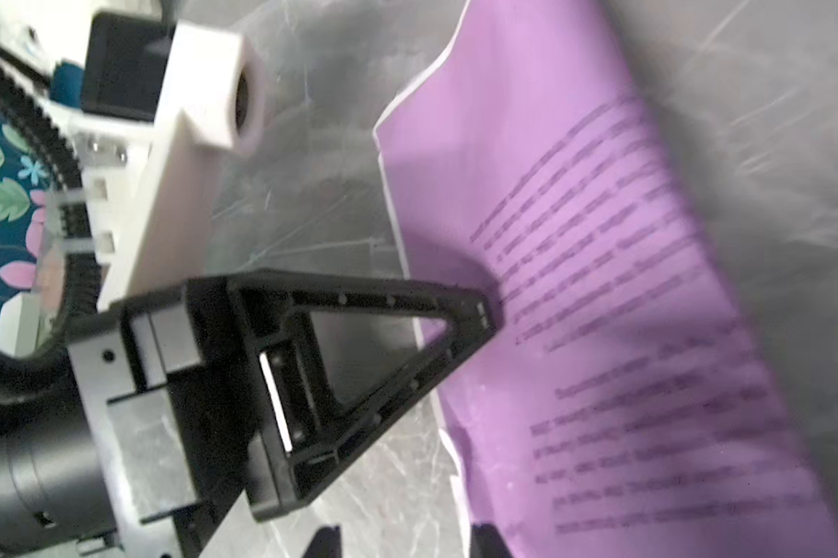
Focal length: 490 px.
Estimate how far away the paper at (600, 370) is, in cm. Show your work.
True size ≈ 9.0 cm
Edges: (451, 438), (738, 309)
Size in pixels = √((738 − 451)² + (438 − 309)²) = 315 px
Depth = focal length × true size ÷ size in pixels = 490 × 9.0 ÷ 315 = 14.0 cm
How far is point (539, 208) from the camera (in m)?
0.15
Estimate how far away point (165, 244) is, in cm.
14.4
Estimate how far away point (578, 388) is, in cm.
13.7
